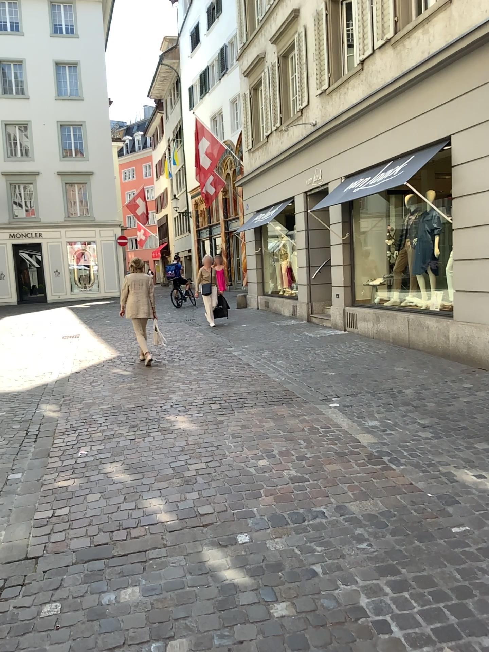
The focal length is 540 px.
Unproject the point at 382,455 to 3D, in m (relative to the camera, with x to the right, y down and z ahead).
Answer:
(1.03, 0.99, 4.09)

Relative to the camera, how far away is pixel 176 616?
2.35m

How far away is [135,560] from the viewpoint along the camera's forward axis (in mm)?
2816

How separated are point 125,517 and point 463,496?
2.09 m

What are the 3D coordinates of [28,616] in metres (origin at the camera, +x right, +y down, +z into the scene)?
(-0.96, 1.29, 2.41)

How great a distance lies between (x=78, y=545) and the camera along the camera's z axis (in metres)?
3.01

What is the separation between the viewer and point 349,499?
3.37 meters

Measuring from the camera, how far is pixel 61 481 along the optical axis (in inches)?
153

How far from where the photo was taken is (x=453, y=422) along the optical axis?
4.81 meters

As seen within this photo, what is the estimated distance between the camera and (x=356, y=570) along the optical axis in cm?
261

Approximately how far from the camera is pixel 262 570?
2648mm

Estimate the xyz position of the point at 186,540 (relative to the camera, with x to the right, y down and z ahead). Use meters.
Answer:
(-0.33, 1.18, 2.98)

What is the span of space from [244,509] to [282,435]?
1.35 meters

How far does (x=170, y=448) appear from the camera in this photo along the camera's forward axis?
4387 mm
